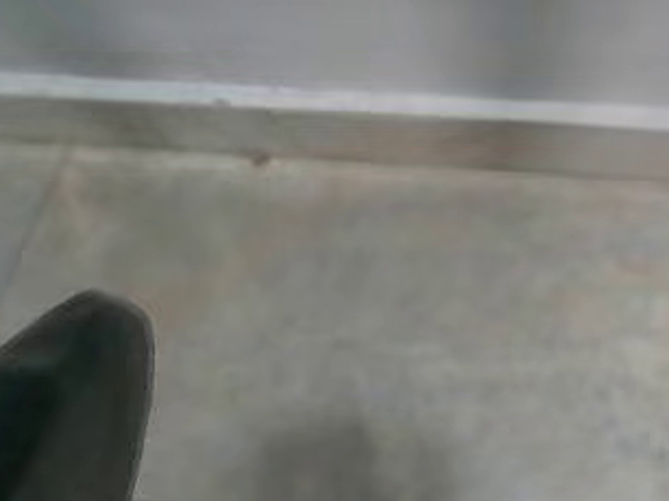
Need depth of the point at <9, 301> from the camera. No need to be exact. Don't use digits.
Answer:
Seventy-six centimetres
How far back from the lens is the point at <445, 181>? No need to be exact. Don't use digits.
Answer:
Seventy-one centimetres
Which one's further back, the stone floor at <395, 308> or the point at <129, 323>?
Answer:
The stone floor at <395, 308>
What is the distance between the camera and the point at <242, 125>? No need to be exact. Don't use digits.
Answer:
Seventy-one centimetres
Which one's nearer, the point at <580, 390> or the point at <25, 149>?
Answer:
The point at <580, 390>
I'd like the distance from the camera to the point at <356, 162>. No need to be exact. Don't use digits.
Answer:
Seventy-three centimetres
